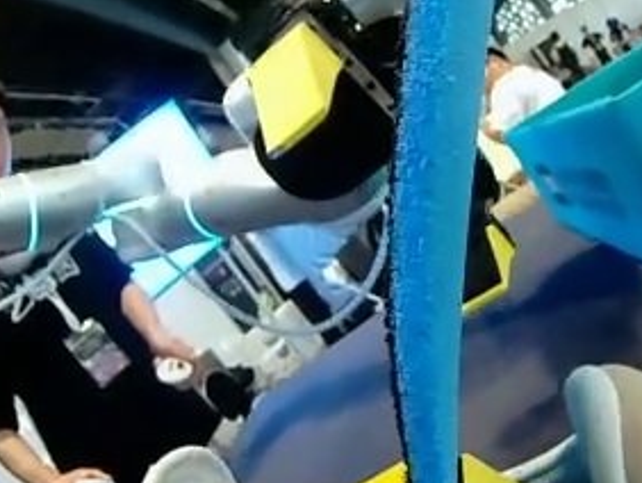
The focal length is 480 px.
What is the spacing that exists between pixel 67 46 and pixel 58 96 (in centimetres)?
79.0

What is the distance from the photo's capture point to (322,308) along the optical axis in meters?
3.785

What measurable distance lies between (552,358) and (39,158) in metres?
6.866

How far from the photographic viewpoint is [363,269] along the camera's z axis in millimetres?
2802

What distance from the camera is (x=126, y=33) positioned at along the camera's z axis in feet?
18.478

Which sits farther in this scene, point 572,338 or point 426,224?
point 572,338

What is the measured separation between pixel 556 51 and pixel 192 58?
5.568 metres

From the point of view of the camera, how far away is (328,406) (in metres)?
0.611

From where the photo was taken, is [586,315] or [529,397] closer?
[529,397]

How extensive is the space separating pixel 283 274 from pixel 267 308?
4.364 feet

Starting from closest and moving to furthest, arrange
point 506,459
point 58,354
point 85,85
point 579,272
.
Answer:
point 506,459, point 579,272, point 58,354, point 85,85

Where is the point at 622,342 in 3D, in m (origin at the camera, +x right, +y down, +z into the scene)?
(0.195, 0.066, 0.264)

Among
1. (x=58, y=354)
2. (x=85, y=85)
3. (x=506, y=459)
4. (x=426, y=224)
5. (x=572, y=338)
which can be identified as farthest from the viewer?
(x=85, y=85)

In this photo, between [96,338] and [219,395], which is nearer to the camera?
[96,338]

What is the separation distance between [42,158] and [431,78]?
275.96 inches

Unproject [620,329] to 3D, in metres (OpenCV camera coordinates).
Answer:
(0.202, 0.059, 0.278)

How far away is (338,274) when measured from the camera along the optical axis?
9.385 feet

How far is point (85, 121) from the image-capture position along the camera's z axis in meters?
6.168

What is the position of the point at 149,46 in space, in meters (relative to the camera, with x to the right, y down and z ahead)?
(-2.557, -2.711, 6.118)

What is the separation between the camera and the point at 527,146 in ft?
1.573

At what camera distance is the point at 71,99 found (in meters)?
5.827

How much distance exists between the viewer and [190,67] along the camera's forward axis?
6.813 metres
